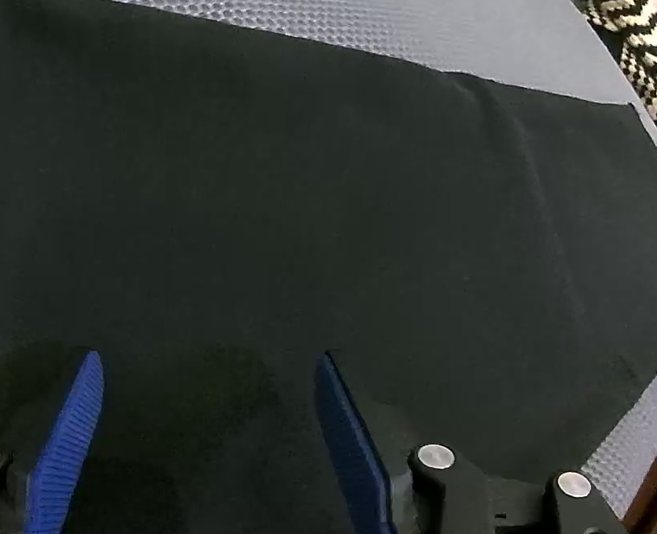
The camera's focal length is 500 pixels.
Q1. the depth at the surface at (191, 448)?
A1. Roughly 112 millimetres.

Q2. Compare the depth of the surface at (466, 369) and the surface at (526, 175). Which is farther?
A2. The surface at (526, 175) is more distant.

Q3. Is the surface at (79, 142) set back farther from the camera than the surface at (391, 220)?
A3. no

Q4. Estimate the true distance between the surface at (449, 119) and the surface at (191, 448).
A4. Estimated: 169 millimetres.

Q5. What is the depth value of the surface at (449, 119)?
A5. Roughly 208 millimetres from the viewpoint.

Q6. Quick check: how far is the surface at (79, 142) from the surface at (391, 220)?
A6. Just about 104 millimetres.

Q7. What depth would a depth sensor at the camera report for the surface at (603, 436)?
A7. Approximately 186 millimetres.

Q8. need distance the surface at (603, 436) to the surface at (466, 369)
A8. That's roughly 89 millimetres.

